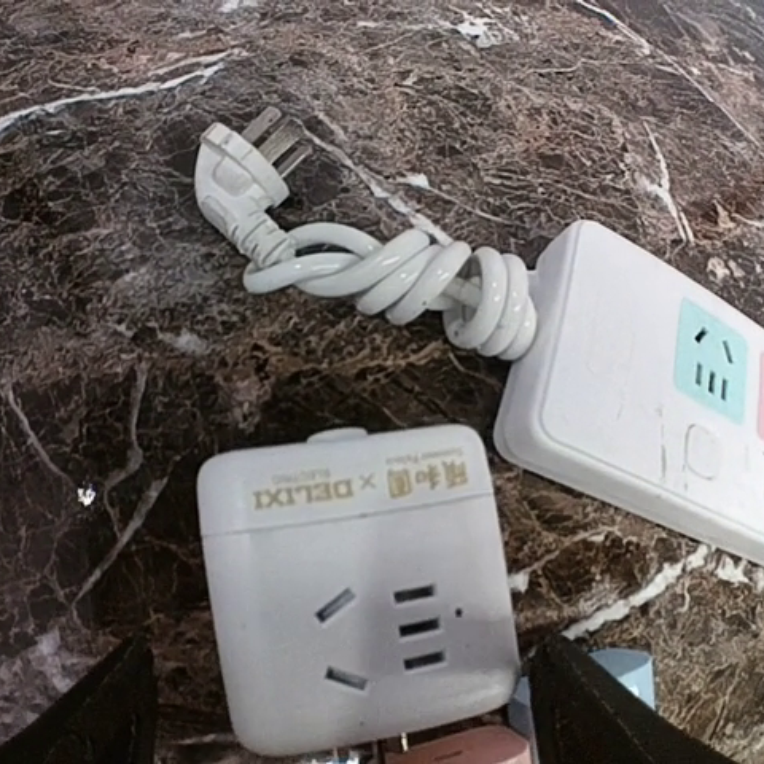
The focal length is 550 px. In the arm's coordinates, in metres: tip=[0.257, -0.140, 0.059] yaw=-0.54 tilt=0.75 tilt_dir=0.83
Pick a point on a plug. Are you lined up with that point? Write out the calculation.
Plug: pixel (357, 569)
Going straight down, the gripper lands at: (351, 673)
Offset right in the image ≈ -0.001 m
Offset up in the image ≈ 0.021 m
Image right, in the arm's axes = (cos(yaw), sin(yaw)) = (cos(-0.54), sin(-0.54)) = (0.858, -0.514)
Image up, in the arm's axes = (-sin(yaw), cos(yaw)) = (0.514, 0.858)
Move = offset right * image right + offset up * image up = -0.001 * (0.858, -0.514) + 0.021 * (0.514, 0.858) = (0.010, 0.019) m
Goal = tip + move = (0.257, -0.140) + (0.010, 0.019) = (0.267, -0.121) m
Distance to move = sqrt(0.010^2 + 0.019^2) = 0.021 m
Lined up (within 0.02 m)? 0.021 >= 0.02, so no
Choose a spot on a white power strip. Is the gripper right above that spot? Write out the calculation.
White power strip: pixel (654, 401)
Going straight down, the gripper lands at: (351, 673)
Offset right in the image ≈ 0.094 m
Offset up in the image ≈ 0.060 m
Image right, in the arm's axes = (cos(yaw), sin(yaw)) = (cos(-0.54), sin(-0.54)) = (0.858, -0.514)
Image up, in the arm's axes = (-sin(yaw), cos(yaw)) = (0.514, 0.858)
Move = offset right * image right + offset up * image up = 0.094 * (0.858, -0.514) + 0.060 * (0.514, 0.858) = (0.111, 0.003) m
Goal = tip + move = (0.257, -0.140) + (0.111, 0.003) = (0.368, -0.137) m
Distance to move = sqrt(0.111^2 + 0.003^2) = 0.111 m
Lined up (within 0.02 m)? 0.111 >= 0.02, so no
